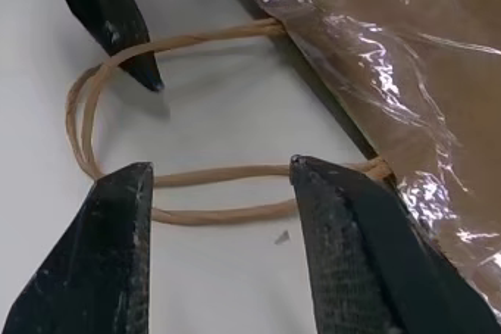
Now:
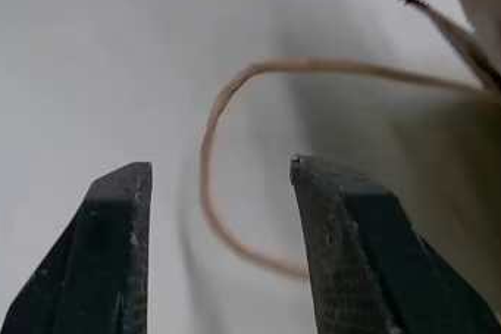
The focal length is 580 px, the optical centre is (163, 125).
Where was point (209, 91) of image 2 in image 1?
hidden
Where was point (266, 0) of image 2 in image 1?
out of view
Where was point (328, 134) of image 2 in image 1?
[234, 6]
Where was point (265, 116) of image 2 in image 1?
[175, 13]
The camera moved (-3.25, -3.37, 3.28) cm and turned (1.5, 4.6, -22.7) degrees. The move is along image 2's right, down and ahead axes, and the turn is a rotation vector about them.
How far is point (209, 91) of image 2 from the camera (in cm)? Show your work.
Match in image 1: hidden, so can't triangulate
Estimated depth ≈ 19.6 cm
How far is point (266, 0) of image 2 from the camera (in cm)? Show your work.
Match in image 1: out of view, so can't triangulate
Estimated depth ≈ 23.6 cm
